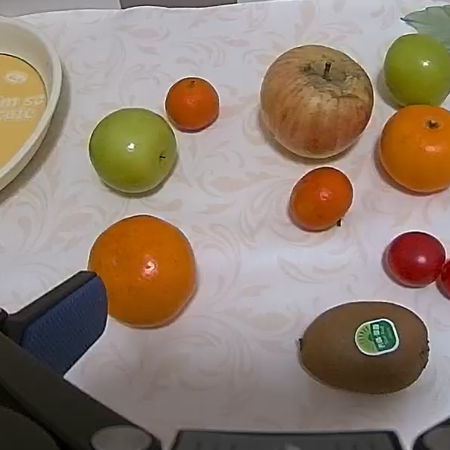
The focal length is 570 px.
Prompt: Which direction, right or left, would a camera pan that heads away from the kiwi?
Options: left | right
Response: left

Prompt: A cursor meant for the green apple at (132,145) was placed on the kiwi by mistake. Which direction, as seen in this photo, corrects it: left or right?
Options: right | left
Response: left

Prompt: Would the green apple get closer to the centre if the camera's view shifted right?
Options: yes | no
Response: no

